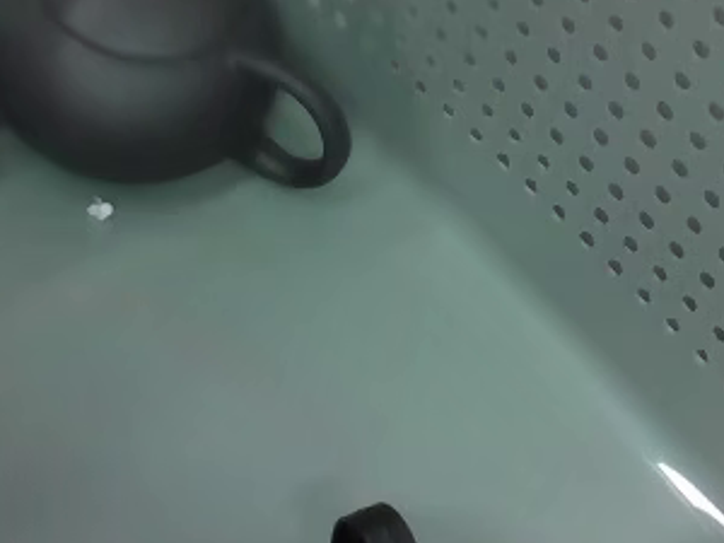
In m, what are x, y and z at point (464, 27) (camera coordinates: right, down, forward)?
(0.026, -0.063, 0.379)

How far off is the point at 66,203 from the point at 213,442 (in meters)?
0.085

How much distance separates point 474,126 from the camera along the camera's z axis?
15.63 inches

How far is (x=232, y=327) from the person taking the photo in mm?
391

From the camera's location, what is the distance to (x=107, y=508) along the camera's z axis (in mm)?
353

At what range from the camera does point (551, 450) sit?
1.285 ft

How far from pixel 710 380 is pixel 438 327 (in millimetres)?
75

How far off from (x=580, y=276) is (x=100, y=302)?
0.421 feet

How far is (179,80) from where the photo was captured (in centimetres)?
39.0

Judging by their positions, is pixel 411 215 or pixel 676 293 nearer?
pixel 676 293

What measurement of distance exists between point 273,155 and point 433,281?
0.058 metres

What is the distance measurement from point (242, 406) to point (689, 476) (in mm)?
120

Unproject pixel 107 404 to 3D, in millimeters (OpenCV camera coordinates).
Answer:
(-65, 34, 369)

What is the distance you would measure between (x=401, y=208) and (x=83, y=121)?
98 millimetres

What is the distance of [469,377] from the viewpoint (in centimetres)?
39.9

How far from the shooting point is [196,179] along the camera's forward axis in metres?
0.419

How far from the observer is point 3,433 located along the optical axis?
1.182ft

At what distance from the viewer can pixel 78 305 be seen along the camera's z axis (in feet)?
1.266

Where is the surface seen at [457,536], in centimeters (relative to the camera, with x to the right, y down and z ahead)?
(2.4, 6.7, 36.9)
